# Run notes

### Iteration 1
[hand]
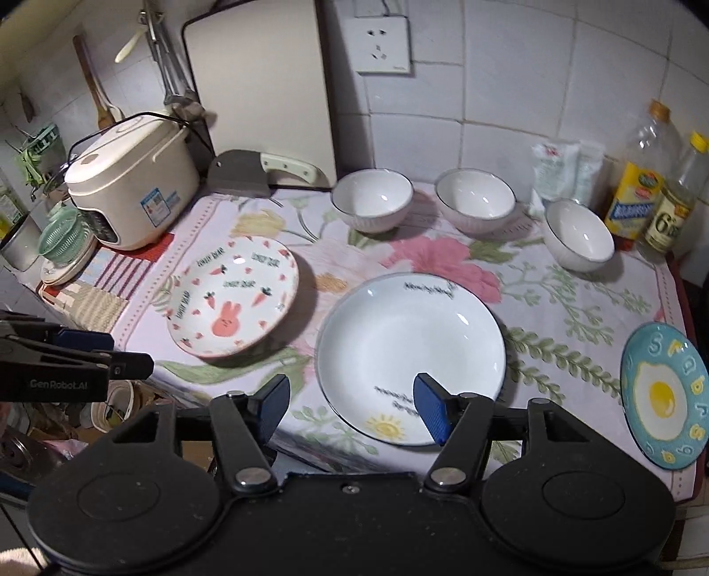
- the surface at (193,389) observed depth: 383 mm
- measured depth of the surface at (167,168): 511 mm
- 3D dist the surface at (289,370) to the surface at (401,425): 145 mm
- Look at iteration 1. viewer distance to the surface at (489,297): 396 mm

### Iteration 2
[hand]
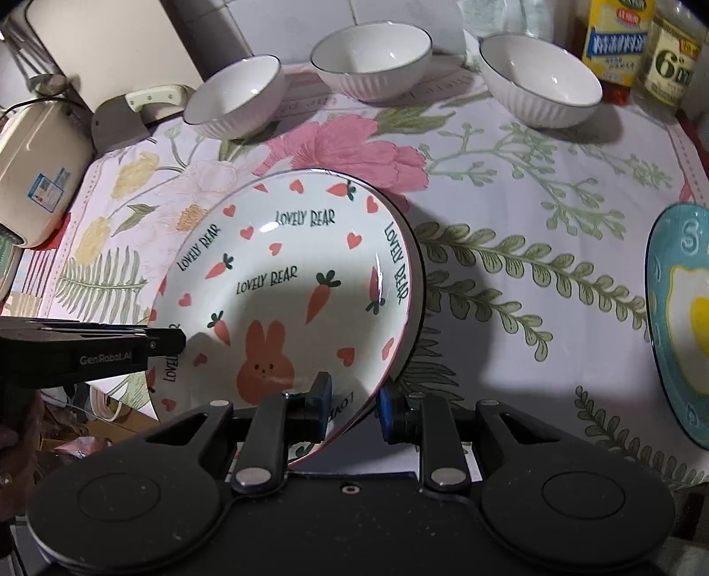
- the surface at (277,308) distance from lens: 210 mm
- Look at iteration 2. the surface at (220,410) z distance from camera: 86 mm

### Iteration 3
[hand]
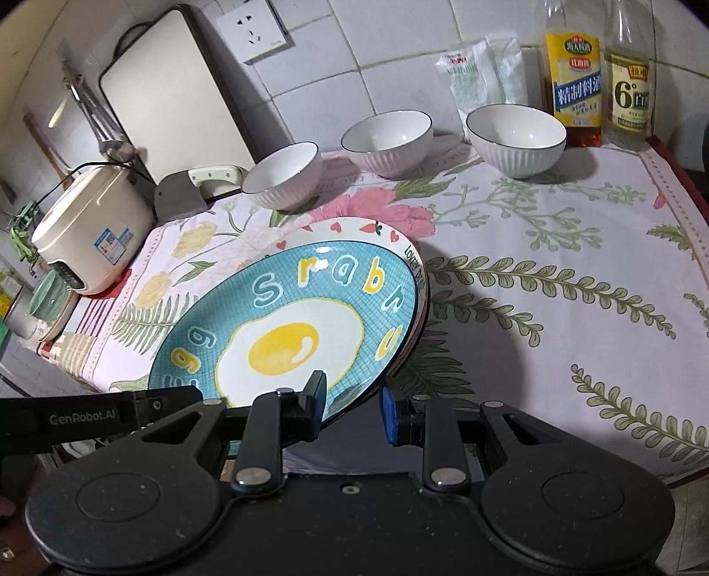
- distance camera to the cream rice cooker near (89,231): 472 mm
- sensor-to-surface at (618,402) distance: 167 mm
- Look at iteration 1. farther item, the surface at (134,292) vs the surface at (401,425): the surface at (134,292)
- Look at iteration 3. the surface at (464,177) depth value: 354 mm
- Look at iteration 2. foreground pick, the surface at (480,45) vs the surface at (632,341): the surface at (632,341)
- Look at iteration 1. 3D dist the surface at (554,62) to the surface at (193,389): 651 mm
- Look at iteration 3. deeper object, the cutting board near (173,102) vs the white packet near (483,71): the cutting board
